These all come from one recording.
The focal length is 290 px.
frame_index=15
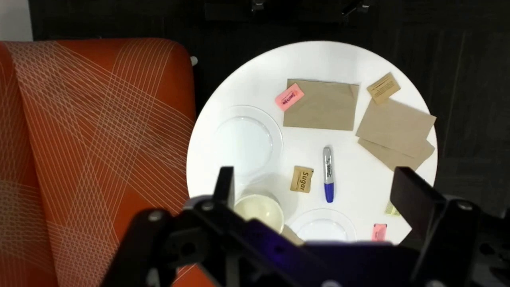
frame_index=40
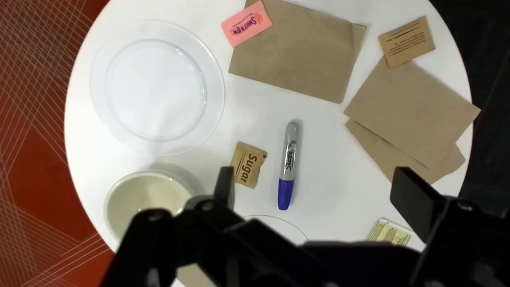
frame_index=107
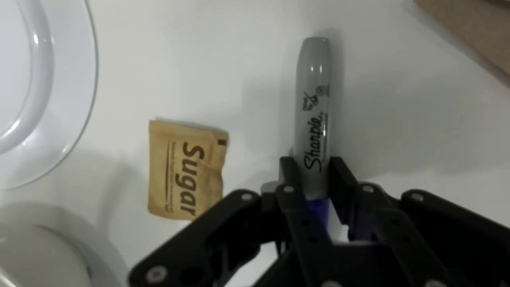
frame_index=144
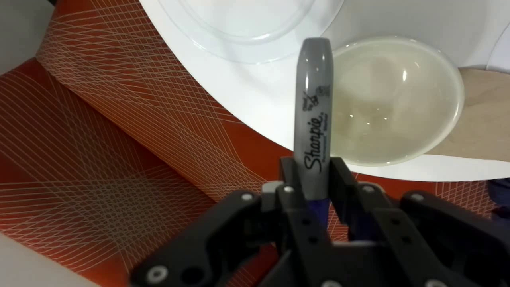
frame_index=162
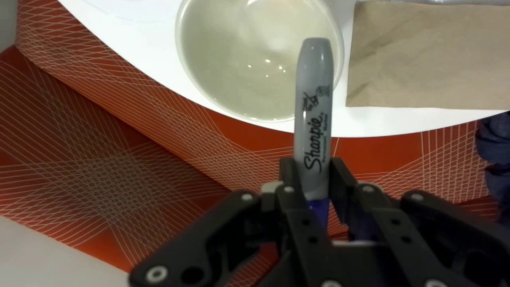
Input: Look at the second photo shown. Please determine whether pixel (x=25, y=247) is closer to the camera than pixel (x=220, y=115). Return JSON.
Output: {"answer": false}
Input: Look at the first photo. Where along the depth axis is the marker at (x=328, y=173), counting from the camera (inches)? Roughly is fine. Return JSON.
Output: {"answer_in": 27}
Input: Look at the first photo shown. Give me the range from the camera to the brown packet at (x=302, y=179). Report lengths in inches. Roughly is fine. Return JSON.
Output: {"answer_in": 27}
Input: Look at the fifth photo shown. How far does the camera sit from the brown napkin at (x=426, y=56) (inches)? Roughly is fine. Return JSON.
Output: {"answer_in": 10}
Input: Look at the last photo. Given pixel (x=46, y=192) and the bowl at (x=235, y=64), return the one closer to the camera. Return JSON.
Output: {"answer": "bowl at (x=235, y=64)"}
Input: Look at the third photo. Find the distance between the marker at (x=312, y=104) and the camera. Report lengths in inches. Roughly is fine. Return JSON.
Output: {"answer_in": 6}
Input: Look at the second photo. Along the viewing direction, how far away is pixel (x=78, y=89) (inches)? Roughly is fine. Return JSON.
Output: {"answer_in": 16}
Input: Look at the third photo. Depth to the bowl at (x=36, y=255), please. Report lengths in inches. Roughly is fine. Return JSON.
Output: {"answer_in": 6}
